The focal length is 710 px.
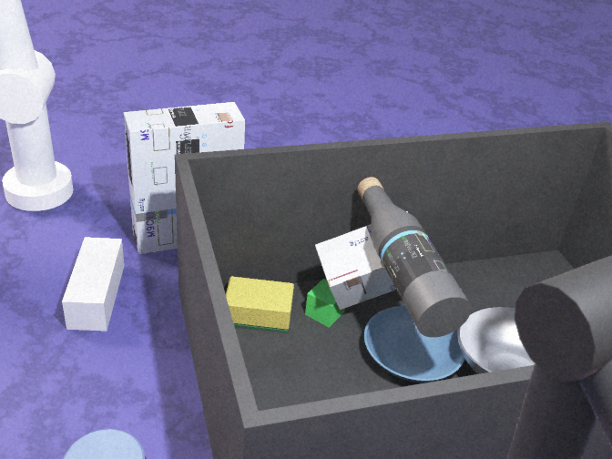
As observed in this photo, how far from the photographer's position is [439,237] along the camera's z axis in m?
1.027

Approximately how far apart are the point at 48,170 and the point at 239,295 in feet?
1.283

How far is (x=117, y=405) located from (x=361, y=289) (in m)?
0.324

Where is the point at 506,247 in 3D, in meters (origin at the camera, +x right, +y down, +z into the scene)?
(0.302, 0.027, 1.079)

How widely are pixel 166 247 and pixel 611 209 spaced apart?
24.76 inches

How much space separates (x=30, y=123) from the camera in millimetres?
1017

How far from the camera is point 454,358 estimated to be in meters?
0.891

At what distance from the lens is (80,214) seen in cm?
109.0

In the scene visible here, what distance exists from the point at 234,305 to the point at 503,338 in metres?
0.348

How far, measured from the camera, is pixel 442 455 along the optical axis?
2.103 ft

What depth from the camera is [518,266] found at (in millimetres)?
1075

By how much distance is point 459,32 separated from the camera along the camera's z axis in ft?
5.992

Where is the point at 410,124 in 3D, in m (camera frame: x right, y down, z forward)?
(0.206, -0.208, 1.411)

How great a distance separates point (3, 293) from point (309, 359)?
1.372 ft

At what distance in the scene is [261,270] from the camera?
97.2cm

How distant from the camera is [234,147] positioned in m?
0.973

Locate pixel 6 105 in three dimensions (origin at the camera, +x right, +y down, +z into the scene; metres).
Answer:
(-0.417, -0.173, 0.981)

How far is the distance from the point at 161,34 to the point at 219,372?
1.206m
